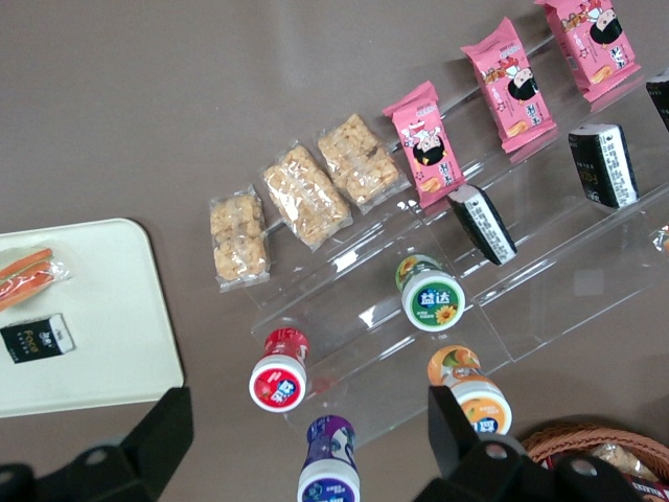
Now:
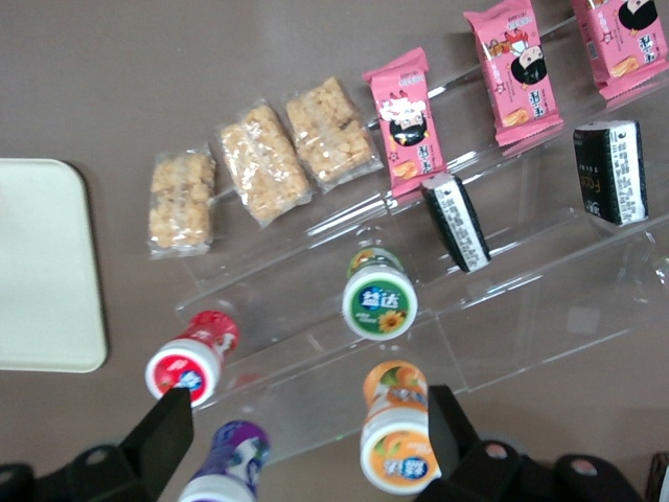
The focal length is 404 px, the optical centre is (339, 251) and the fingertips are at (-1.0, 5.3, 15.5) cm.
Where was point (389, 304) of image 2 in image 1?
[443, 300]
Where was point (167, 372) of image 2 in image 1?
[266, 384]
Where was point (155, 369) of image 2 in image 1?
[255, 383]
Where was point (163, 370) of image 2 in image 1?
[263, 383]
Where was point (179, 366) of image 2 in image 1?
[275, 378]
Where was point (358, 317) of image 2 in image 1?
[418, 315]
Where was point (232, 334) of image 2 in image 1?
[304, 345]
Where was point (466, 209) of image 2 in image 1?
[492, 214]
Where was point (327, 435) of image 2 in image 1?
[401, 416]
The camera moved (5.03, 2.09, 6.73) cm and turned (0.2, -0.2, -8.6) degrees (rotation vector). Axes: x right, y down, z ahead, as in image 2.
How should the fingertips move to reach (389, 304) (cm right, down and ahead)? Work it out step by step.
Match in image 1: (443, 300)
Lens distortion: small
Without the rotation = (443, 300) rotated by (-0.2, 0.2, 8.6) degrees = (436, 317)
Shift in x = 436 - 389 = 47 px
Pixels from centre = 436 - 339 = 97 px
Depth = (focal length * move right - pixels from centre * move ahead) / shift = (404 * 5.03 - 97 * 6.73) / 47 = (2032.12 - 652.81) / 47 = 1379.31 / 47 = 29.3 cm
Right of the camera = (x - centre x) * depth / focal length = (389 - 339) * 29.3 / 404 = 3.6 cm
Down from the camera = (y - centre y) * depth / focal length = (304 - 251) * 29.3 / 404 = 3.8 cm
Offset = (right, down, depth) - fingertips = (3.6, 3.8, 29.3) - (-1.0, 5.3, 15.5) = (4.6, -1.5, 13.8) cm
Between the fingers? no
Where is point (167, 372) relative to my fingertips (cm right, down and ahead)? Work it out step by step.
Match in image 1: (266, 384)
Lens distortion: small
Without the rotation = (266, 384) rotated by (-0.2, 0.2, 8.6) degrees = (248, 373)
Shift in x = 248 - 167 = 81 px
Pixels from centre = 248 - 339 = -91 px
Depth = (focal length * move right - pixels from centre * move ahead) / shift = (404 * 5.03 - (-91) * 6.73) / 81 = (2032.12 - (-612.43)) / 81 = 2644.55 / 81 = 32.6 cm
Right of the camera = (x - centre x) * depth / focal length = (167 - 339) * 32.6 / 404 = -13.9 cm
Down from the camera = (y - centre y) * depth / focal length = (372 - 251) * 32.6 / 404 = 9.8 cm
Offset = (right, down, depth) - fingertips = (-13.9, 9.8, 32.6) - (-1.0, 5.3, 15.5) = (-12.9, 4.5, 17.1) cm
Between the fingers? no
